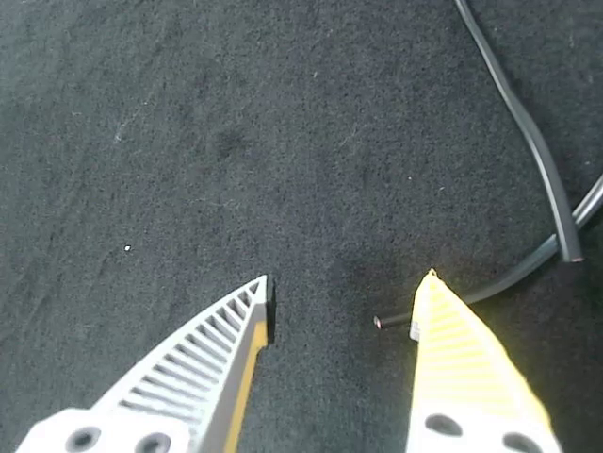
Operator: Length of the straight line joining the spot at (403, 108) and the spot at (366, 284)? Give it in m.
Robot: 0.062
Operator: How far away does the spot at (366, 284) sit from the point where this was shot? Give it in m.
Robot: 0.143
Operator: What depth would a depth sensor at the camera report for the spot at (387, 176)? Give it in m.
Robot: 0.147
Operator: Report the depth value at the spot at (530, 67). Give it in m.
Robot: 0.137
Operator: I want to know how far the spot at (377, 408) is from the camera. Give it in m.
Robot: 0.136
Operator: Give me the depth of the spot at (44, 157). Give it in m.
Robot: 0.204
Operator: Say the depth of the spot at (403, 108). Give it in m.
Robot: 0.149
